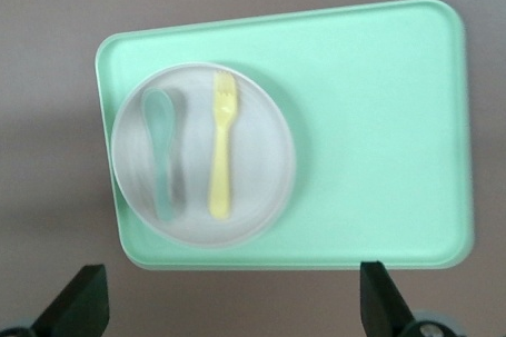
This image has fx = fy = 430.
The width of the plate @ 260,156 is 19.4 cm.
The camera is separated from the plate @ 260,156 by 45.6 cm.
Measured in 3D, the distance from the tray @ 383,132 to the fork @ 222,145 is 16.6 cm.
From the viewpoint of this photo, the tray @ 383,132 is 42.9 cm away.
